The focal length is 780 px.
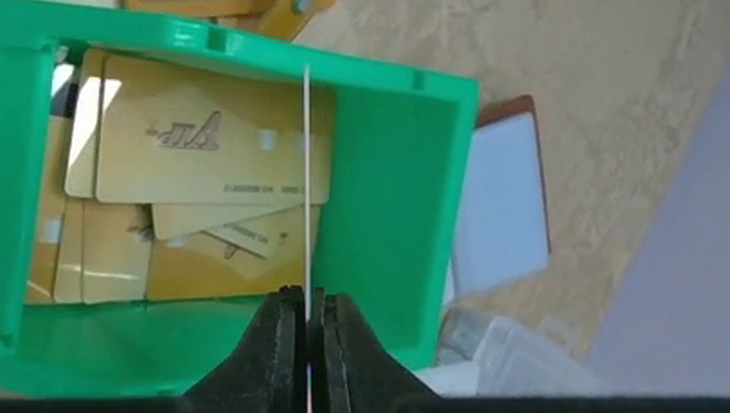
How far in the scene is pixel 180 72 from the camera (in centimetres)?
29.5

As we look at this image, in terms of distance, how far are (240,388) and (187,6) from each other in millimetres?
240

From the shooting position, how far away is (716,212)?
1.941 feet

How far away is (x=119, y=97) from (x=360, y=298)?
13.4 cm

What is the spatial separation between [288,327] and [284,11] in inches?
8.96

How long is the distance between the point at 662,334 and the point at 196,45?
445 mm

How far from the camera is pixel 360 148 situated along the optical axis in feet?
1.121

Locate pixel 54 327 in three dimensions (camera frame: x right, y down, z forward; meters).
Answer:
(-0.107, 0.041, 0.267)

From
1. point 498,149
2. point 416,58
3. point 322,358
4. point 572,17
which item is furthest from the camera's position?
point 572,17

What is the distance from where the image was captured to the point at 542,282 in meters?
0.524

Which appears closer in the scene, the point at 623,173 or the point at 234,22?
the point at 234,22

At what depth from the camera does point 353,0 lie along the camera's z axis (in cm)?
36.6

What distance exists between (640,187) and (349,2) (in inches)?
12.67

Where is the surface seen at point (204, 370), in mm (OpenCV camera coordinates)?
(-53, 53, 259)

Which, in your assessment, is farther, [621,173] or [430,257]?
[621,173]

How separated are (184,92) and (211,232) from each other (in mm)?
61

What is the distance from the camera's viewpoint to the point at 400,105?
32.5 centimetres

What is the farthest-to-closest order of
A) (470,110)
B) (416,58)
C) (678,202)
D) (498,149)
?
(678,202), (498,149), (416,58), (470,110)

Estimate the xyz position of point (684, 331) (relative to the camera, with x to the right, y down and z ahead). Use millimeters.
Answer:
(218, 84, 557)

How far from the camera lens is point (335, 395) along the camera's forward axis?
8.9 centimetres

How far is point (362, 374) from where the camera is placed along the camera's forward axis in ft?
0.313

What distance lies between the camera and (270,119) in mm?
329

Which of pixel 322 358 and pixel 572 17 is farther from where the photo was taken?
pixel 572 17
